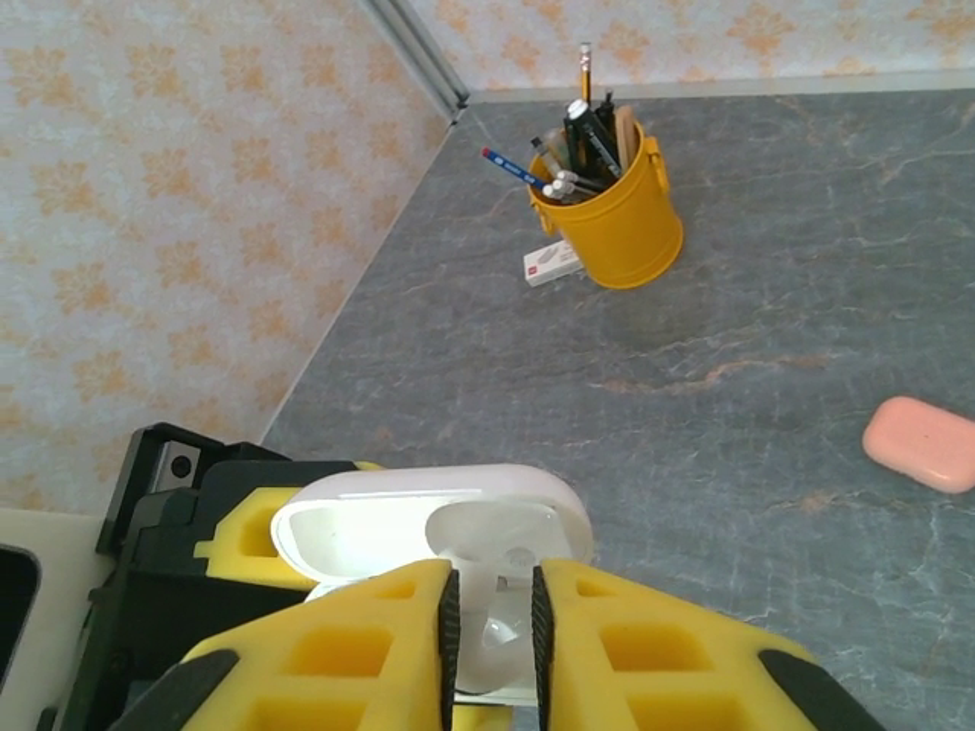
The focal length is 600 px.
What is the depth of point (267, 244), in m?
0.714
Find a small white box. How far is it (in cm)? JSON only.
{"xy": [556, 259], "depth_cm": 55.9}
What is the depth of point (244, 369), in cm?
73.3
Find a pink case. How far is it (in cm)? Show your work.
Pixel: (916, 437)
Opposite edges: (911, 477), (941, 408)
Size in the image = sqrt((941 - 911)^2 + (477 - 408)^2) = 75 px
Actual size: about 4.4 cm
Depth = focal length * actual size / size in the image = 600 * 4.4 / 75 = 35.2 cm
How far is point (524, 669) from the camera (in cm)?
10.3
